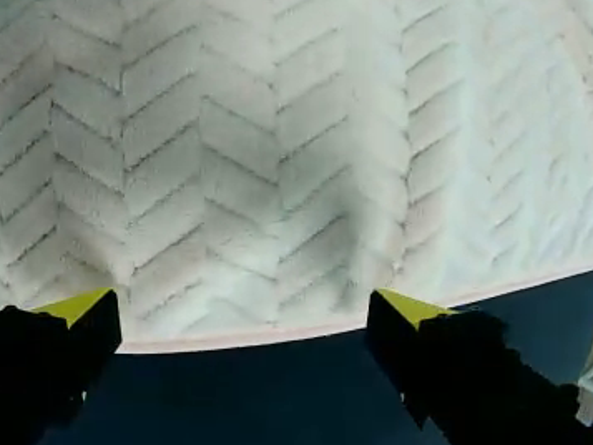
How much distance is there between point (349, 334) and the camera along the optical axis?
0.136 metres

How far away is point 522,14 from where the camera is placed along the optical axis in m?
0.133

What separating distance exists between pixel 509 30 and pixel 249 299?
0.172 meters

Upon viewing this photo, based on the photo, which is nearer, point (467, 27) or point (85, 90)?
point (85, 90)

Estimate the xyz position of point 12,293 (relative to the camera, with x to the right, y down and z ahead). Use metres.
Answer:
(-0.105, 0.031, 0.099)

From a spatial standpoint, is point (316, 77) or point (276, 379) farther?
point (276, 379)

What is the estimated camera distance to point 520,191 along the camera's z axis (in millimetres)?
147

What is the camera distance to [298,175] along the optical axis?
0.116 meters

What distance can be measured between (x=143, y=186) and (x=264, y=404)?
10.1cm

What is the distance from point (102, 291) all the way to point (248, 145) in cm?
6.6

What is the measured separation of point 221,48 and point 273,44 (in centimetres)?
1.8

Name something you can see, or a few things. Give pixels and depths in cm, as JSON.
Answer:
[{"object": "towel", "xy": [205, 47], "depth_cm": 10.1}]

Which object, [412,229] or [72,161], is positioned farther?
[412,229]

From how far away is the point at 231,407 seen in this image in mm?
131

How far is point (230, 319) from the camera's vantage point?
0.394ft

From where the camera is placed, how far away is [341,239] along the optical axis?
12.5cm

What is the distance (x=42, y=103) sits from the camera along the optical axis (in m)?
0.090

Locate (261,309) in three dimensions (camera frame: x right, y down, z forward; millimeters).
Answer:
(-12, 31, 122)
